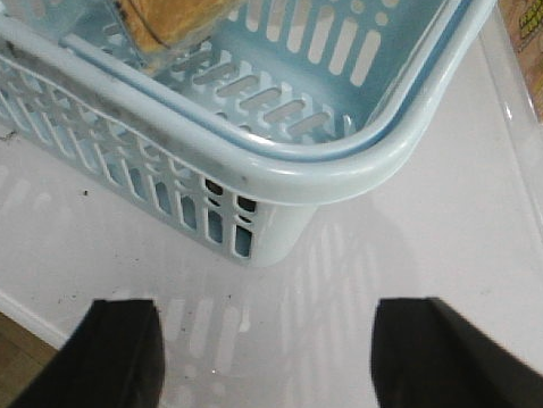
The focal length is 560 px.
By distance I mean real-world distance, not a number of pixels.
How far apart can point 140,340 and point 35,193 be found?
0.33 m

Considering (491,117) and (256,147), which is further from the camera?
(491,117)

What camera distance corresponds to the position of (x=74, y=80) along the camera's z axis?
8.67 inches

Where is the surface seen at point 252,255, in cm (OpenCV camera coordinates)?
(-1.2, 3.2, 35.1)

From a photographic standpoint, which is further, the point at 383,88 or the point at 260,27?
the point at 260,27

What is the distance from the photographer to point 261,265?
37.2cm

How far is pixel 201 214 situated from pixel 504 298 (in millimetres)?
225

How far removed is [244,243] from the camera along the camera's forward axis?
0.35 meters

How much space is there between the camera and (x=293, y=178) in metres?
0.21

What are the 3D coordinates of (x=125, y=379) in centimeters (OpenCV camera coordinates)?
(-2.3, 2.7, 8.7)

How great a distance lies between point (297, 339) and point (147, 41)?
0.679ft

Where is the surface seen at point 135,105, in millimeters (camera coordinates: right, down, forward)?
(-52, -38, 214)

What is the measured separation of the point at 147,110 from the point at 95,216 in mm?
196

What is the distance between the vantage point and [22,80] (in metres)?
0.30

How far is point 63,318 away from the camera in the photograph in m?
0.36

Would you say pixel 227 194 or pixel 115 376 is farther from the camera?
pixel 227 194

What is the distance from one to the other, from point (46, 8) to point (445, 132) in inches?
13.05

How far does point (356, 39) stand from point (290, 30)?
0.182 feet

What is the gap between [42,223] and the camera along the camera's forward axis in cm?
38.2

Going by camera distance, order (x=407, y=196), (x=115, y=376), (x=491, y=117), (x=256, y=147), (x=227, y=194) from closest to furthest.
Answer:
(x=115, y=376) → (x=256, y=147) → (x=227, y=194) → (x=407, y=196) → (x=491, y=117)

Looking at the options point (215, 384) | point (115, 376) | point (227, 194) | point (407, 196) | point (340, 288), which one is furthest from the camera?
point (407, 196)

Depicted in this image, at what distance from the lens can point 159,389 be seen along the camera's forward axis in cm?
11.2

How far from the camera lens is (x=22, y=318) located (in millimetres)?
353
